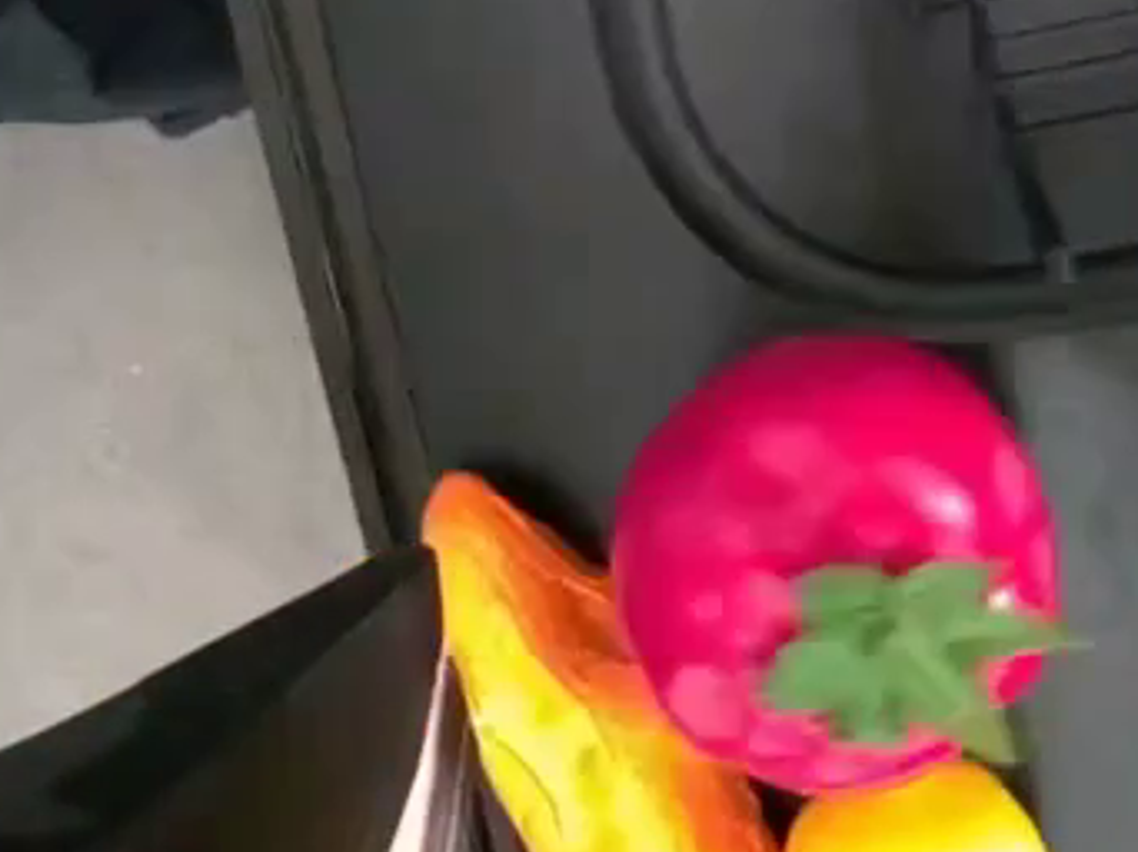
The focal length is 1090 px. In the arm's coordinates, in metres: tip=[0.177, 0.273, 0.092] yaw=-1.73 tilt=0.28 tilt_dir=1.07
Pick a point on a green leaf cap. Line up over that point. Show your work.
Green leaf cap: at (896, 650)
Spot straight below the gripper: (873, 463)
Error right in the picture ≈ 0.006 m
Error up in the picture ≈ -0.023 m
Picture right, in the arm's axes = (cos(yaw), sin(yaw)) = (cos(-1.73), sin(-1.73)) = (-0.159, -0.987)
Picture up, in the arm's axes = (-sin(yaw), cos(yaw)) = (0.987, -0.159)
Move = error right · picture right + error up · picture up = 0.006 · (-0.159, -0.987) + (-0.023) · (0.987, -0.159) = (-0.024, -0.002) m
Target = tip + move = (0.177, 0.273) + (-0.024, -0.002) = (0.153, 0.271) m
Distance to move = √((-0.024)² + (-0.002)²) = 0.024 m
Lined up to begin with (within 0.02 m)? 0.024 ≥ 0.02, so no
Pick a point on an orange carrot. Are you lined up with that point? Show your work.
Orange carrot: at (580, 773)
Spot straight below the gripper: (873, 463)
Error right in the picture ≈ -0.053 m
Error up in the picture ≈ -0.070 m
Picture right, in the arm's axes = (cos(yaw), sin(yaw)) = (cos(-1.73), sin(-1.73)) = (-0.159, -0.987)
Picture up, in the arm's axes = (-sin(yaw), cos(yaw)) = (0.987, -0.159)
Move = error right · picture right + error up · picture up = -0.053 · (-0.159, -0.987) + (-0.070) · (0.987, -0.159) = (-0.061, 0.063) m
Target = tip + move = (0.177, 0.273) + (-0.061, 0.063) = (0.116, 0.336) m
Distance to move = √((-0.061)² + 0.063²) = 0.088 m
Lined up (within 0.02 m)? 0.088 ≥ 0.02, so no
